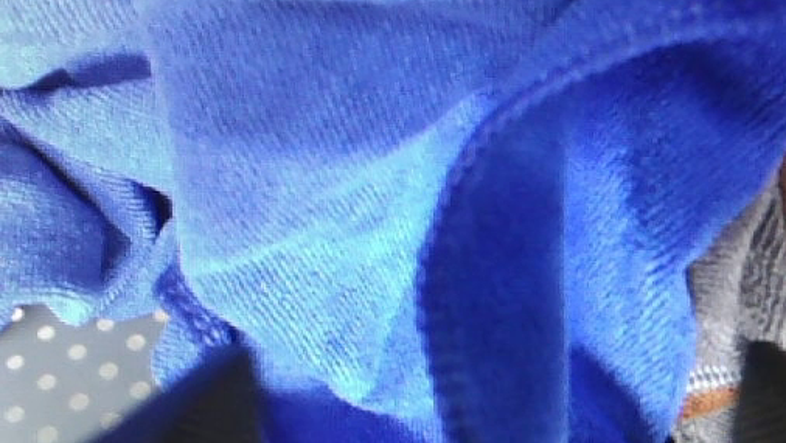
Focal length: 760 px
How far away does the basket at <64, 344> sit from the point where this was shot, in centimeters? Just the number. 20.7
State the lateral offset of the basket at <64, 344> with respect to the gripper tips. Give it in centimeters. left: 11.4
